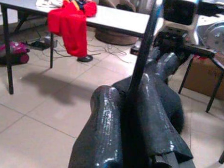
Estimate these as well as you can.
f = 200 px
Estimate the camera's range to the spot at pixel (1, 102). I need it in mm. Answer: 1264 mm
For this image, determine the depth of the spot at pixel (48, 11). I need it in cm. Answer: 106.2 cm
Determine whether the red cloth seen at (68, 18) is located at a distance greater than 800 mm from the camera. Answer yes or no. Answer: yes
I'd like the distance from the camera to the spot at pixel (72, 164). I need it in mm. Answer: 62 mm
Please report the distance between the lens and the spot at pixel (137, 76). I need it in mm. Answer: 81 mm
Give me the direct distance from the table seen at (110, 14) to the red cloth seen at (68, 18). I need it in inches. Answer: 12.5 in
